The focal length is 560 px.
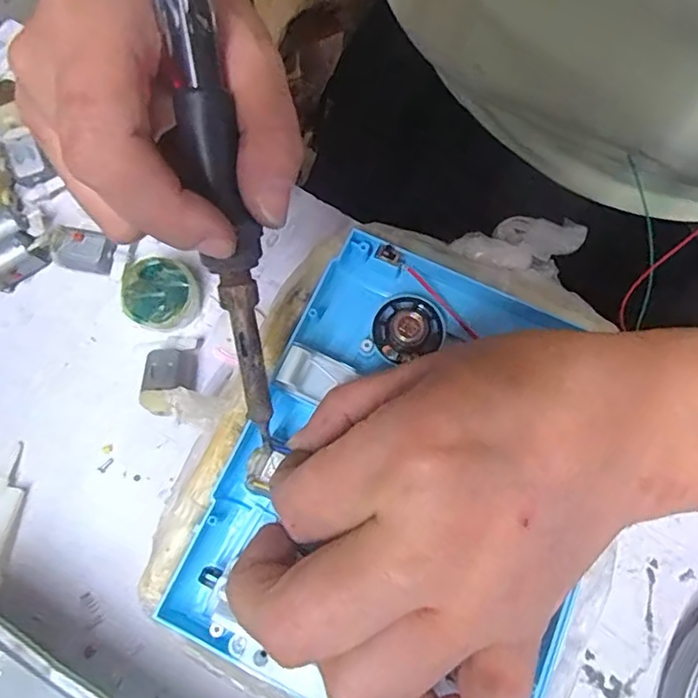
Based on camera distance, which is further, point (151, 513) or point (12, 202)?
point (12, 202)

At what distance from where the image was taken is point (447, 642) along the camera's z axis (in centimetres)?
14.0

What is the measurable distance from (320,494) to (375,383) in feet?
0.162

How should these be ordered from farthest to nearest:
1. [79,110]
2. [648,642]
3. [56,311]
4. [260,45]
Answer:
[56,311], [648,642], [260,45], [79,110]

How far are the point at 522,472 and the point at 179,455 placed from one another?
165 millimetres

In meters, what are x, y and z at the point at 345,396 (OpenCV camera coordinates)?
(-0.001, 0.016, 0.194)

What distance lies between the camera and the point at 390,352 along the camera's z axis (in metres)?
0.226

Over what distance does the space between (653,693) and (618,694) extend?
0.013 meters

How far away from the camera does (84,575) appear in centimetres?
24.3

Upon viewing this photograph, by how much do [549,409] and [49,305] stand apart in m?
0.236

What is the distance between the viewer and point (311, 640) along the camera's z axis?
5.32 inches

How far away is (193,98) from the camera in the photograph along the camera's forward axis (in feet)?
0.530

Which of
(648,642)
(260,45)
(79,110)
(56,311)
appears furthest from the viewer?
(56,311)

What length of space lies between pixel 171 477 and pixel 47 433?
5.9 cm

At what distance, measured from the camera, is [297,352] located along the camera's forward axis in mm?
211

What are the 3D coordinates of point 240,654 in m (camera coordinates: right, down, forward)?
(-0.035, 0.099, 0.190)

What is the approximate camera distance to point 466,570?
13.8 centimetres

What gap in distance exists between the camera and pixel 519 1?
0.191m

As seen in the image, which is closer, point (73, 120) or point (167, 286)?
point (73, 120)

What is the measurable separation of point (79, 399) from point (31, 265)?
0.069m

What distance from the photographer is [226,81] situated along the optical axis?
165 millimetres

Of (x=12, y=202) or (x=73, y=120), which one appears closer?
(x=73, y=120)

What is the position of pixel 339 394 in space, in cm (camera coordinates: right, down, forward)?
(-0.3, 1.5, 19.6)
